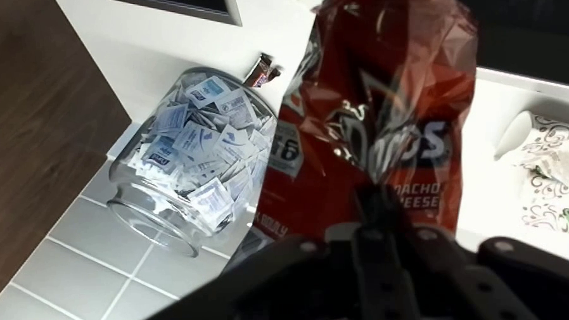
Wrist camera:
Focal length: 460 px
| true distance the spot at (387, 112) to the spot at (125, 100) | 95cm |
| lens-to-spot at (387, 112) distance | 15cm |
| measured depth of the spot at (115, 83) | 97cm |
| depth of the spot at (50, 151) | 90cm |
| 3D distance between the spot at (145, 262) and the spot at (201, 66) | 40cm |
| the spot at (145, 262) vs the spot at (170, 171) closest | the spot at (170, 171) |
| deeper of the spot at (201, 66) and the spot at (125, 100) | the spot at (125, 100) |
